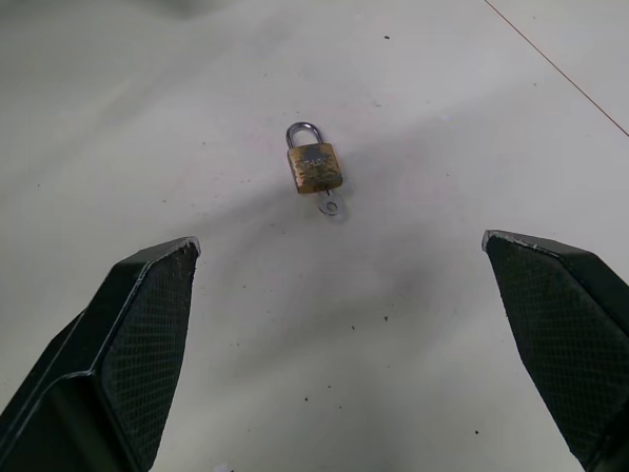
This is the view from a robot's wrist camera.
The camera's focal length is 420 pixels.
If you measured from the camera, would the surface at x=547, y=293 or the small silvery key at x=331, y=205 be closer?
It's the surface at x=547, y=293.
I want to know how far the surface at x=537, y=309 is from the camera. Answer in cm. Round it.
The depth is 8 centimetres.
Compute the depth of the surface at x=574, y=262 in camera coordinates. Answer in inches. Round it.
Approximately 3 inches.
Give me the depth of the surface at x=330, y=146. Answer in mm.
That's 215 millimetres.
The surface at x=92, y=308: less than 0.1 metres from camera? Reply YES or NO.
YES
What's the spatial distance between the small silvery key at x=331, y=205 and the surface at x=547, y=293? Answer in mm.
About 136 millimetres apart.
